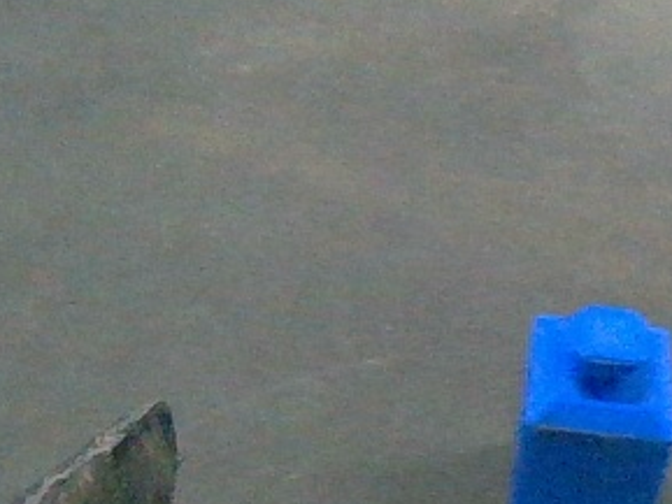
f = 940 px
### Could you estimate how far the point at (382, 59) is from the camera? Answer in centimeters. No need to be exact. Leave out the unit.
58

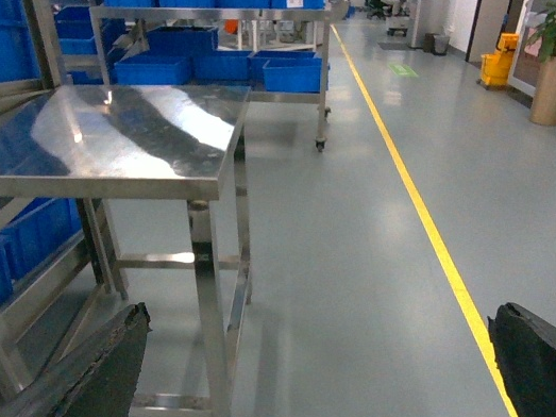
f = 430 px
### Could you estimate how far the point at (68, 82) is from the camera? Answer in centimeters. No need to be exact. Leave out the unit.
126

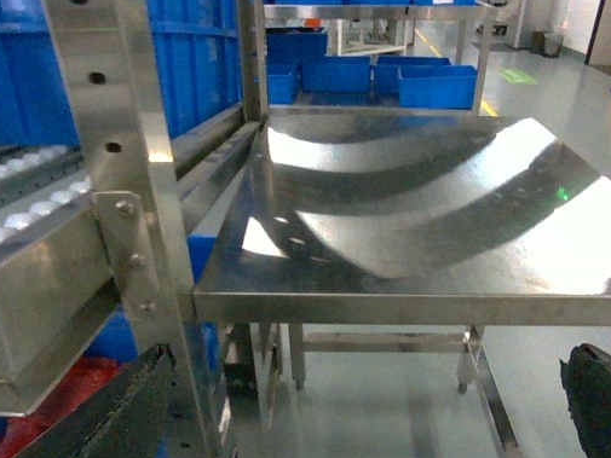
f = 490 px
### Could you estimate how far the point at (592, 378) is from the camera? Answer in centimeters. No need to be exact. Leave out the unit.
9

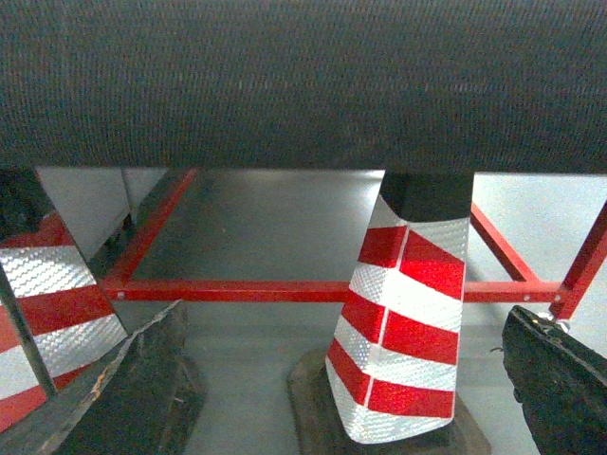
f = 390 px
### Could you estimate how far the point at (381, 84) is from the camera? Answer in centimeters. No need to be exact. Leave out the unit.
11

